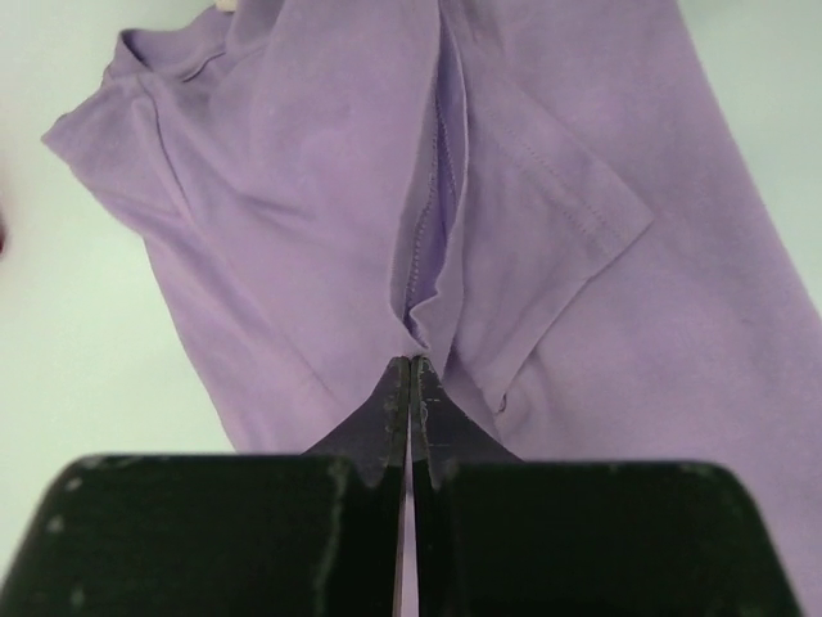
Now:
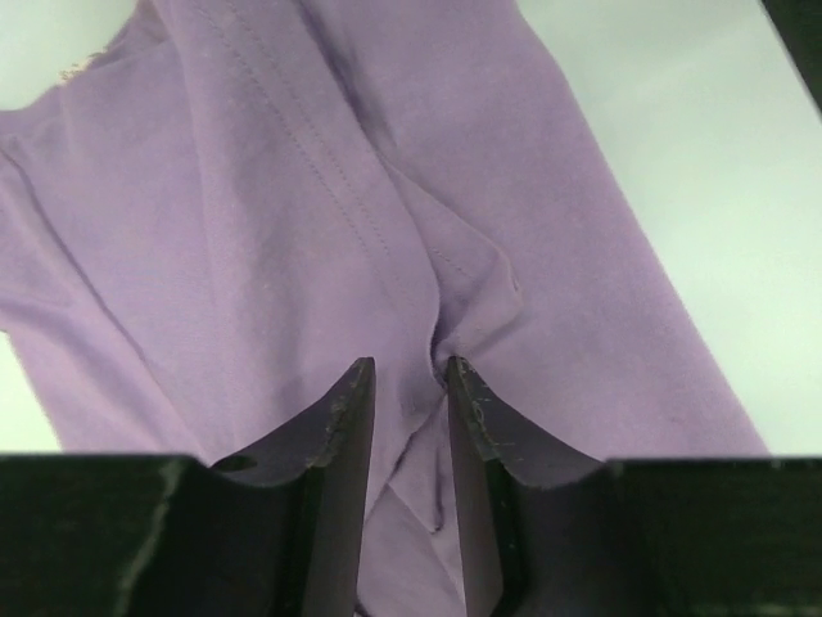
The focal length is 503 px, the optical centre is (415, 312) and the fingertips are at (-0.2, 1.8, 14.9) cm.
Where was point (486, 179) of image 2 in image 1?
[584, 88]
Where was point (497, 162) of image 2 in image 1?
[598, 71]
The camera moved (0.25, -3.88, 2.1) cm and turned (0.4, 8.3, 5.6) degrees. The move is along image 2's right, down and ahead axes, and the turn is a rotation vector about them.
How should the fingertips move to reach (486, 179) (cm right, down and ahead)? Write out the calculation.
Same point in image 1: (584, 88)
Lens distortion: small
Corrected for the turn = (584, 88) rotated by (-0.4, -8.3, -5.6) degrees = (485, 88)
Parallax in y = 88 - 179 = -91 px
Pixels from centre = 88 - 312 = -224 px
Depth = (focal length × move down - pixels from centre × move ahead) / parallax = (503 × (-3.88) - (-224) × 2.1) / (-91) = (-1951.64 - (-470.4)) / (-91) = -1481.24 / (-91) = 16.3 cm
Right of the camera = (x - centre x) × depth / focal length = (486 - 415) × 16.3 / 503 = 2.3 cm
Down from the camera = (y - centre y) × depth / focal length = (179 - 312) × 16.3 / 503 = -4.3 cm
Offset = (right, down, depth) - fingertips = (2.3, -4.3, 16.3) - (-0.2, 1.8, 14.9) = (2.5, -6.1, 1.4) cm
Between the fingers? no
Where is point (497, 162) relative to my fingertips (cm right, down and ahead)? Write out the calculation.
Same point in image 1: (598, 71)
Lens distortion: small
Corrected for the turn = (598, 71) rotated by (-0.4, -8.3, -5.6) degrees = (496, 72)
Parallax in y = 72 - 162 = -90 px
Pixels from centre = 72 - 312 = -240 px
Depth = (focal length × move down - pixels from centre × move ahead) / parallax = (503 × (-3.88) - (-240) × 2.1) / (-90) = (-1951.64 - (-504)) / (-90) = -1447.64 / (-90) = 16.1 cm
Right of the camera = (x - centre x) × depth / focal length = (497 - 415) × 16.1 / 503 = 2.6 cm
Down from the camera = (y - centre y) × depth / focal length = (162 - 312) × 16.1 / 503 = -4.8 cm
Offset = (right, down, depth) - fingertips = (2.6, -4.8, 16.1) - (-0.2, 1.8, 14.9) = (2.8, -6.6, 1.2) cm
Between the fingers? no
